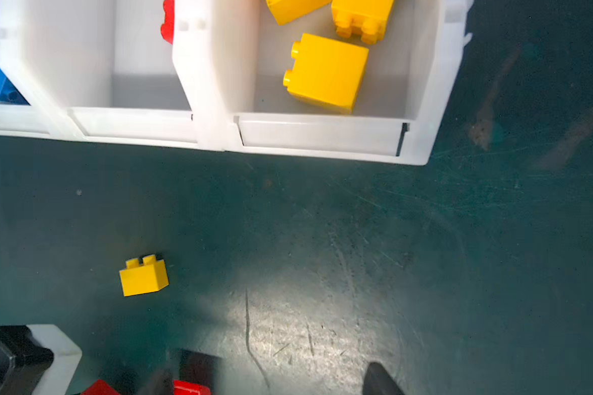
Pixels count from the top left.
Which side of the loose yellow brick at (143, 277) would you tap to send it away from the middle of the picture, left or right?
right

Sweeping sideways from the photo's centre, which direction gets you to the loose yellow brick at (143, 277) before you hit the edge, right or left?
left

